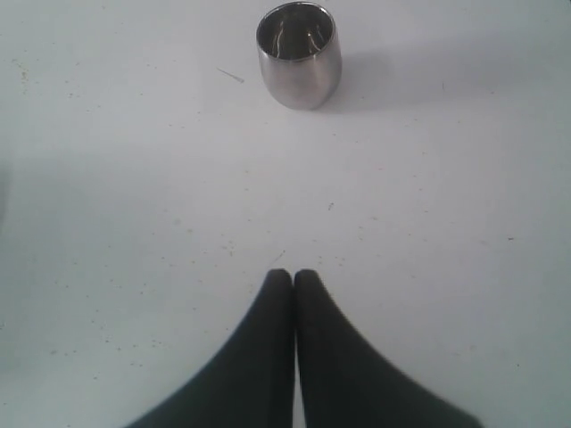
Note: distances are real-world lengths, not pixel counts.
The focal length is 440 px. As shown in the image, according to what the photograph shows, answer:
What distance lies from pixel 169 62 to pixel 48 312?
27.9 centimetres

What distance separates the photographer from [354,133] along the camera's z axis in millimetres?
409

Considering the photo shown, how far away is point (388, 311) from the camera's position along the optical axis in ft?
1.092

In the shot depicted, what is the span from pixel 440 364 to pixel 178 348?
193mm

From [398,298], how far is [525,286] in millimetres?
91

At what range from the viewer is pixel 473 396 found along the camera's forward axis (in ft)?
0.985

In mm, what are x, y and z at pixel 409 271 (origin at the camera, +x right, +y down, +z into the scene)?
(97, 59, 344)

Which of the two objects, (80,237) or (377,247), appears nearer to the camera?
(377,247)

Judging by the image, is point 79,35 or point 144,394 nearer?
point 144,394

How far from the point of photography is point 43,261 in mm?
393

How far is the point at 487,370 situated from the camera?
30.6 cm

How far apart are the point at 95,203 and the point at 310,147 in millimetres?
207

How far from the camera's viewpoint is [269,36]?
393mm

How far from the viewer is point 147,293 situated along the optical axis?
0.364m

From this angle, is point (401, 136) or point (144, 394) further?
point (401, 136)

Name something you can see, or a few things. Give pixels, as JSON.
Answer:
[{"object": "steel cup", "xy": [299, 53]}]

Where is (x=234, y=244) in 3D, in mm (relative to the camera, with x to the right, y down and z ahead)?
(-43, 42, 376)

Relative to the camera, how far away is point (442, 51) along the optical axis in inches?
17.16
